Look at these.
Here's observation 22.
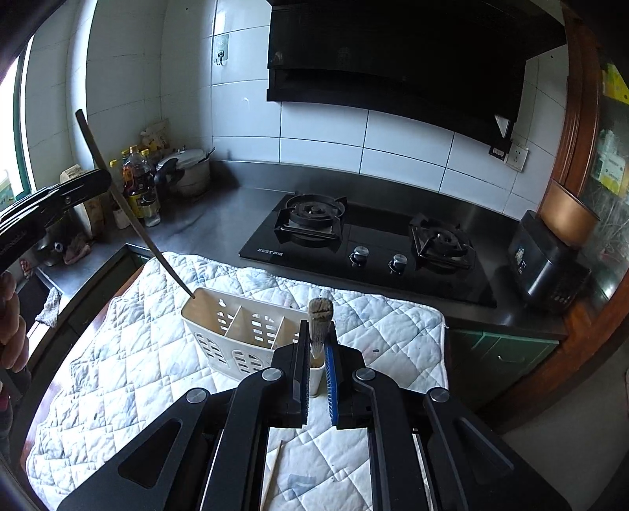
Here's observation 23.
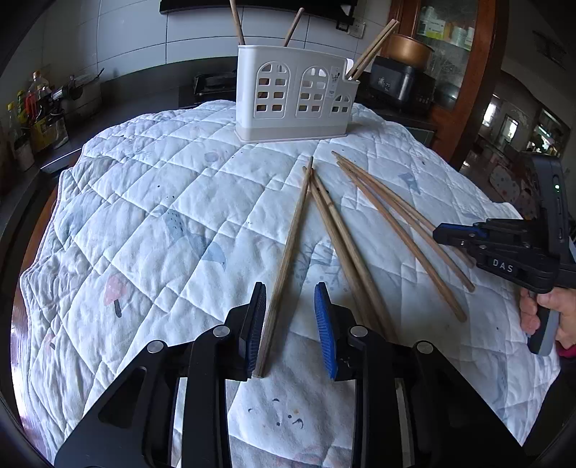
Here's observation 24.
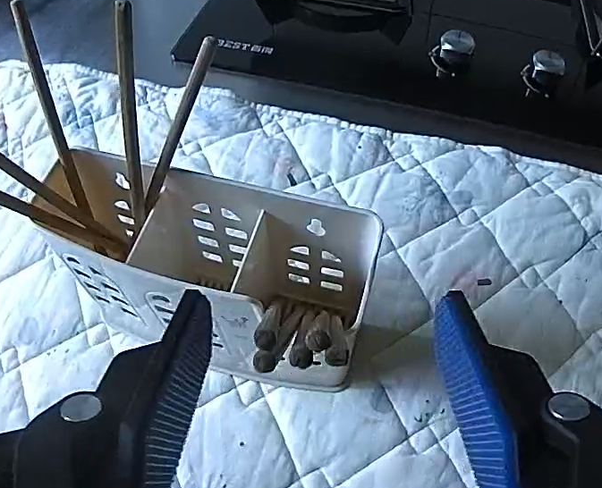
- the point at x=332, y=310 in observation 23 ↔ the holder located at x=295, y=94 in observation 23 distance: 283 mm
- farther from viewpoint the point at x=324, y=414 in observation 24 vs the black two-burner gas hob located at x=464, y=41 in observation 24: The black two-burner gas hob located at x=464, y=41 in observation 24
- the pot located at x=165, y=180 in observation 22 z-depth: 726 mm
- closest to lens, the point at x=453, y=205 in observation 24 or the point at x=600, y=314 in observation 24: The point at x=600, y=314 in observation 24
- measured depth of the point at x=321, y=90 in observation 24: 567 mm
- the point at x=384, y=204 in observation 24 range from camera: 458 mm
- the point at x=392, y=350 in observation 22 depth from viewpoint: 415 mm
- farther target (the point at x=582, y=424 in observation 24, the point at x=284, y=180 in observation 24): The point at x=284, y=180 in observation 24
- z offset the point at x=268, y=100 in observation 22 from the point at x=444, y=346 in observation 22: 285 mm
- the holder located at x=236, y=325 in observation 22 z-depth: 306 mm
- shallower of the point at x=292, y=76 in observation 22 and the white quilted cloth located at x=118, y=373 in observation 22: The white quilted cloth located at x=118, y=373 in observation 22
